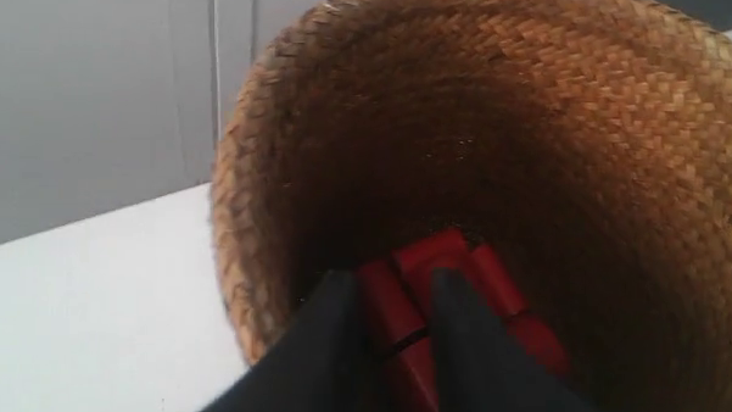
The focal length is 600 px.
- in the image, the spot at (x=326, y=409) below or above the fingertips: below
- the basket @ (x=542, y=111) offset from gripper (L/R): 4 in right
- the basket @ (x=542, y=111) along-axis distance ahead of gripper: 9 in
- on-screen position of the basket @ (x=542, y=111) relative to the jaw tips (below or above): above
